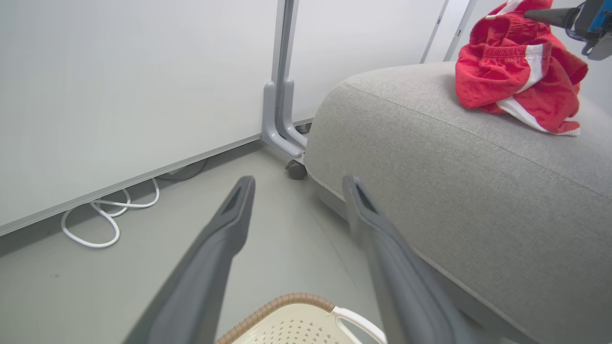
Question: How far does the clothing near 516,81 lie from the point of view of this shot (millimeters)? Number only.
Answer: 304

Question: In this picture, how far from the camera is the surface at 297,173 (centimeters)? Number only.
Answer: 70.9

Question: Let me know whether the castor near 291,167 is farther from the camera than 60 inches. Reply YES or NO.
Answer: NO.

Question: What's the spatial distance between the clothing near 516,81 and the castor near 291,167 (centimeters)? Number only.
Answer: 52.3

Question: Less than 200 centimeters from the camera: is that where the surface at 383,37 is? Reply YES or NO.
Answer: YES.

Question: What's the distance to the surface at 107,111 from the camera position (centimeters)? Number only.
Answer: 41.1

